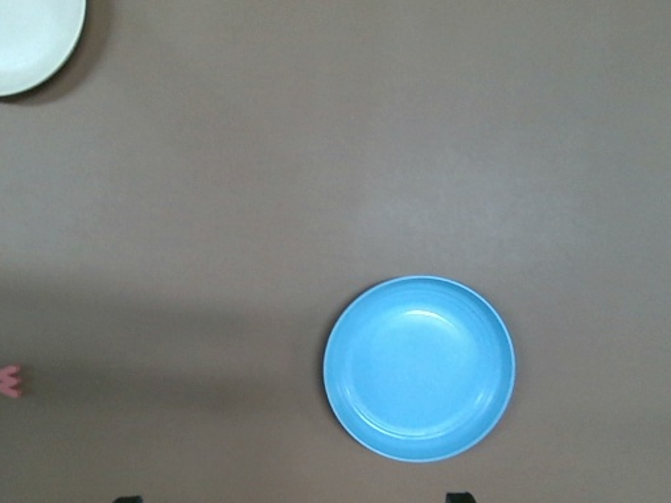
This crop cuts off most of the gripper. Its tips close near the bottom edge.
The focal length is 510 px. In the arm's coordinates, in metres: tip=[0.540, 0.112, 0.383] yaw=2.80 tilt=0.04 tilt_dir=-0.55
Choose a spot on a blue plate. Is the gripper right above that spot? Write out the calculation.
Blue plate: at (419, 367)
Spot straight below the gripper: (331, 335)
Offset right in the image ≈ 0.092 m
Offset up in the image ≈ -0.038 m
Image right, in the arm's axes = (cos(yaw), sin(yaw)) = (cos(2.80), sin(2.80)) = (-0.942, 0.335)
Image up, in the arm's axes = (-sin(yaw), cos(yaw)) = (-0.335, -0.942)
Move = offset right × image right + offset up × image up = 0.092 × (-0.942, 0.335) + (-0.038) × (-0.335, -0.942) = (-0.074, 0.067) m
Goal = tip + move = (0.540, 0.112) + (-0.074, 0.067) = (0.466, 0.179) m
Distance to move = √((-0.074)² + 0.067²) = 0.100 m
Lined up (within 0.02 m)? 0.100 ≥ 0.02, so no
